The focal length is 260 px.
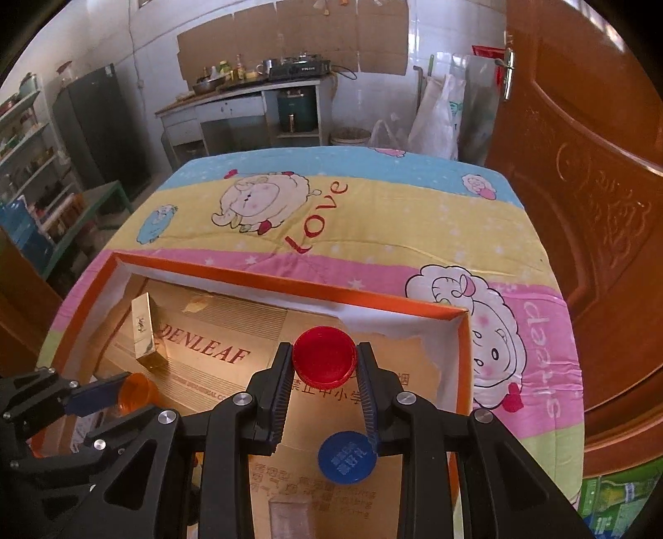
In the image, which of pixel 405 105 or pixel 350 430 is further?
pixel 405 105

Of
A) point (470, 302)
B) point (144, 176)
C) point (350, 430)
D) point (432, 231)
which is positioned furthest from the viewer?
point (144, 176)

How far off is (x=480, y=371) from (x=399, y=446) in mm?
106

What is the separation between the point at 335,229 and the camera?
0.222m

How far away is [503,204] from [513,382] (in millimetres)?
218

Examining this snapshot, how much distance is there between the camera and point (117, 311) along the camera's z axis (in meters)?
0.179

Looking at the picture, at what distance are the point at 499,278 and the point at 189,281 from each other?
0.252 meters

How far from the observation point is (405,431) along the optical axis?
0.068m

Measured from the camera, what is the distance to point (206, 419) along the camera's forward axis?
69 mm

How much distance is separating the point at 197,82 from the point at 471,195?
7.332 ft

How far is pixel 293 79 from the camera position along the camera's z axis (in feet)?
3.496

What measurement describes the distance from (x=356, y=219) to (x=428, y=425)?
19.5cm

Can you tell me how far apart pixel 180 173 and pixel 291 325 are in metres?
0.364

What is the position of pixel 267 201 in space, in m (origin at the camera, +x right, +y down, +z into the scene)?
(-0.063, -0.087, 0.256)

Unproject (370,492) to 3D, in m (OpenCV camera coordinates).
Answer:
(0.022, 0.109, 0.099)

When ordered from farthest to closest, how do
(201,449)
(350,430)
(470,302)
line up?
(470,302), (350,430), (201,449)

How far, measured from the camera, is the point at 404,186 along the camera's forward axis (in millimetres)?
265

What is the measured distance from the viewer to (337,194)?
257 mm

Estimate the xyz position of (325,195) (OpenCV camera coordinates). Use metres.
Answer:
(-0.002, -0.092, 0.256)

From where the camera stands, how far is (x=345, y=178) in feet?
0.915

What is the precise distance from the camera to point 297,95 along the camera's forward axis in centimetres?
120.1

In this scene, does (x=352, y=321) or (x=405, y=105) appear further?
(x=405, y=105)

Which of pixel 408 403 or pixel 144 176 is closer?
pixel 408 403
